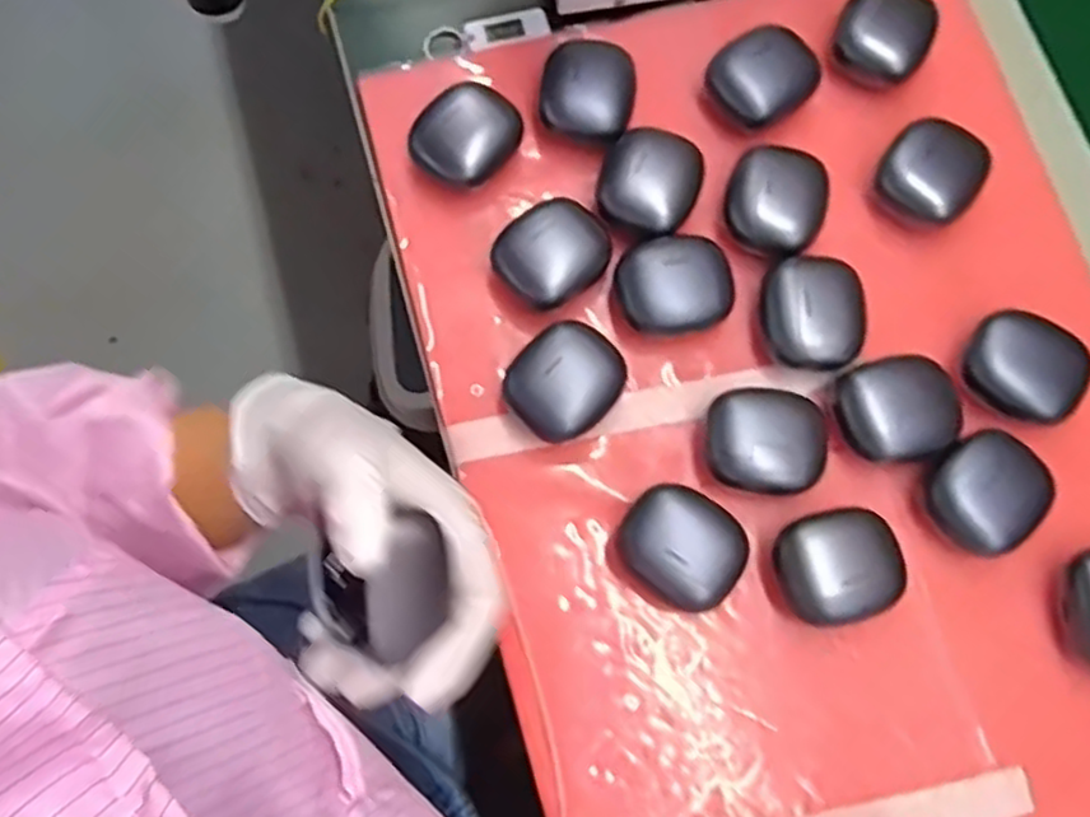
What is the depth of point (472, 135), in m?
0.43
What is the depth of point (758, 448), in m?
0.39
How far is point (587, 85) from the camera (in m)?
0.43
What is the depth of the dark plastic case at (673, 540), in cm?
39.1
